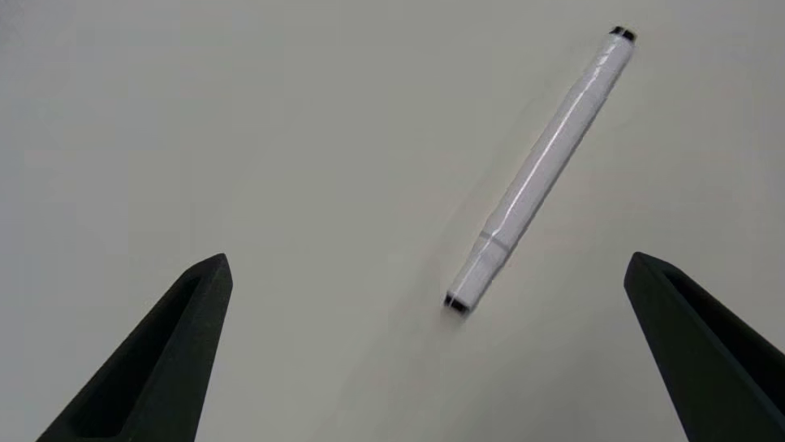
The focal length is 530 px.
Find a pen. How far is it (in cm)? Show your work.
Location: (541, 166)
Endpoints: (454, 308), (627, 30)
Size in pixels = √((627 − 454)² + (308 − 30)²) = 327 px
True size ≈ 15.3 cm
Depth = focal length × true size ÷ size in pixels = 530 × 15.3 ÷ 327 = 24.8 cm
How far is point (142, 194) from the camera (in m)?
0.293
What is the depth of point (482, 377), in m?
0.253
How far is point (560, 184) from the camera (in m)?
0.254
